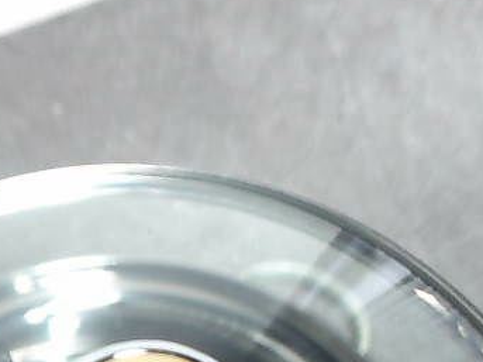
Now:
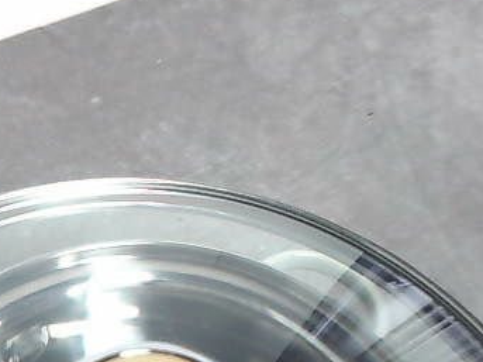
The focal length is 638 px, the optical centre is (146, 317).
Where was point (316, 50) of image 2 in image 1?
[281, 53]
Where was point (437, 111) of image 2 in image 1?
[406, 114]
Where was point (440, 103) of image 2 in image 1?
[408, 105]
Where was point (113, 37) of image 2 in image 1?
[73, 43]
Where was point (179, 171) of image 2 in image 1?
hidden
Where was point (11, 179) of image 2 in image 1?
out of view
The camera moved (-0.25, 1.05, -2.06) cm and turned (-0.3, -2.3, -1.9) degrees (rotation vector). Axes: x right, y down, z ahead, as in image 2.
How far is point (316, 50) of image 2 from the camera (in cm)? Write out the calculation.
Same point in image 1: (281, 53)
Lens distortion: small
Corrected for the turn = (281, 53) rotated by (0.3, 2.3, 1.9) degrees = (317, 52)
Shift in y = 52 − 50 = 2 px, too small to triangulate
Depth by eye ≈ 65.2 cm
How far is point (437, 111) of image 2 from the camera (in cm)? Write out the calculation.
Same point in image 1: (406, 114)
Lens distortion: small
Corrected for the turn = (406, 114) rotated by (0.3, 2.3, 1.9) degrees = (444, 116)
Shift in x = 444 − 437 = 7 px, too small to triangulate
Depth by eye ≈ 60.3 cm
